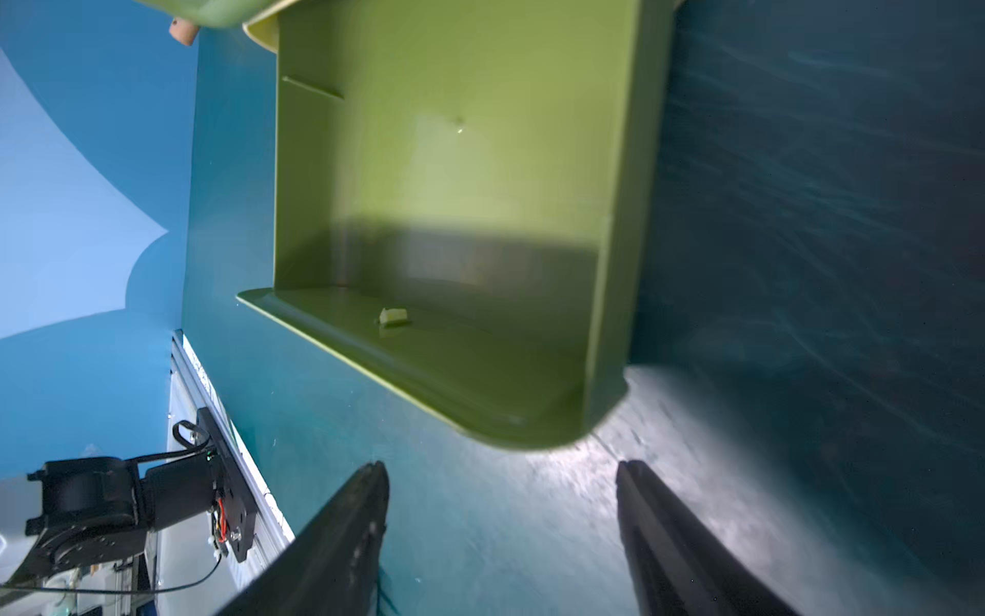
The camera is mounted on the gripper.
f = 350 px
Are the gripper fingertips closer than 200 millimetres to the knob stub located at (392, 315)? Write 1 for yes and 0 for no.
1
The gripper must shift which way to line up with the drawer located at (453, 177), left or right?
left
Robot, how far forward along the gripper's axis is the drawer located at (453, 177) from your fingertips? Measure in mm. A rough figure will do.
108 millimetres
In the gripper's frame of reference, is the drawer located at (453, 177) up or down from the jaws' axis, and how much? Measure in mm. A rough figure will do.
up: 64 millimetres
